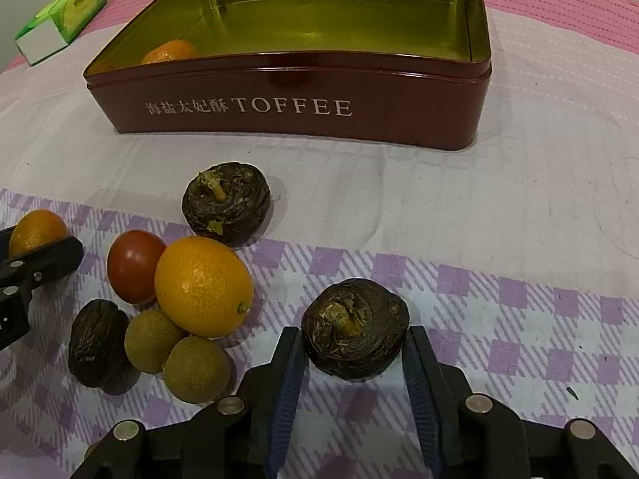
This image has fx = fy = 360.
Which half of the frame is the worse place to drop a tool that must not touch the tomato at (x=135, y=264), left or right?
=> left
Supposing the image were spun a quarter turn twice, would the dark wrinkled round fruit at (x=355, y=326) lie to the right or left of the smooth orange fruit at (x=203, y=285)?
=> left
